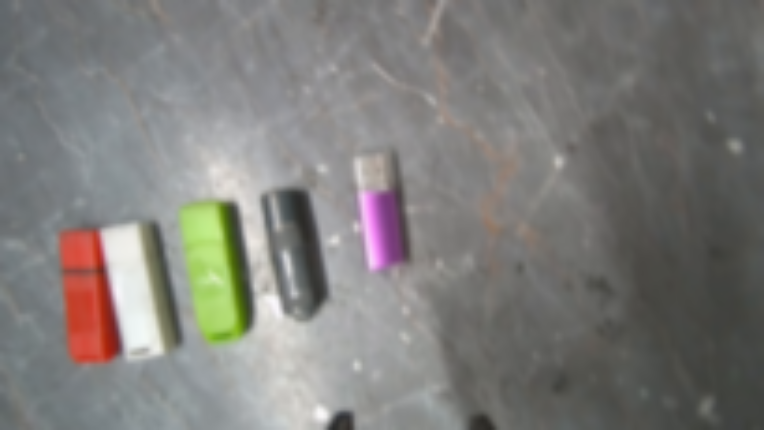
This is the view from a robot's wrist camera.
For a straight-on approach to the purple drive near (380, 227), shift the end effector 1.7cm to the left and 2.7cm up.
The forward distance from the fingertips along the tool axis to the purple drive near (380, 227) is 7.1cm.
